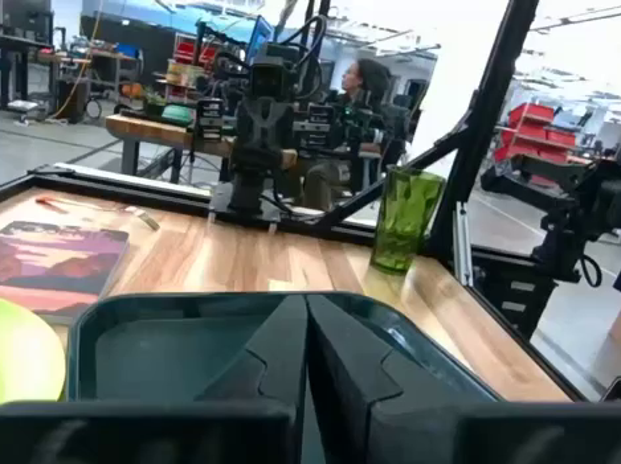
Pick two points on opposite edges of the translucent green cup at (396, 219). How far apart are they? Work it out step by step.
Actual span ≈ 7.3 cm
Edge pixels: (379, 215), (425, 226)
Apparent span = √((425 - 379)² + (226 - 215)²) = 47 px
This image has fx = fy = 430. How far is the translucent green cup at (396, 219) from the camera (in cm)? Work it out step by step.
Depth = focal length · actual span / apparent span = 430 · 7.3 / 47 = 66.8 cm
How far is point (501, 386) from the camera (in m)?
0.44
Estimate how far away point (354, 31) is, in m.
4.68
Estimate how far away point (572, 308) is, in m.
3.12
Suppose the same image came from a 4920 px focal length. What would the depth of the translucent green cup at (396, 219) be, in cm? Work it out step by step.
Depth = focal length · actual span / apparent span = 4920 · 7.3 / 47 = 764.2 cm
